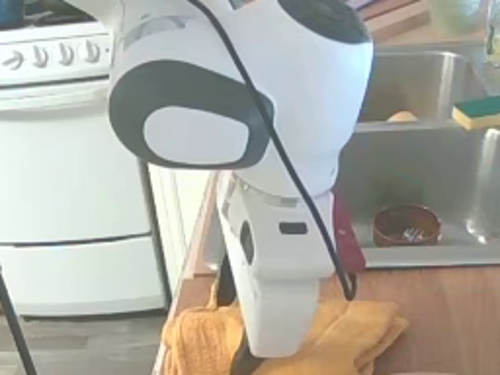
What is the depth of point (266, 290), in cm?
55.7
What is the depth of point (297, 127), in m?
0.51
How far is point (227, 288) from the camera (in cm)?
74.0
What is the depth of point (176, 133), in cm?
49.6
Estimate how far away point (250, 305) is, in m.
0.60
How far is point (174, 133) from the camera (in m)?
0.50
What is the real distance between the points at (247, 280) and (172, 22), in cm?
21.3
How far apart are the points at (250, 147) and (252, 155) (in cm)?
0.8
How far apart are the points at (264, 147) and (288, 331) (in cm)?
14.6
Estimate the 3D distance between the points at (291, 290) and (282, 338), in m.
0.04
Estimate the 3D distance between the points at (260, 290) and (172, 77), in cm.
16.9
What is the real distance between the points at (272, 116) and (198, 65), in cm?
5.9
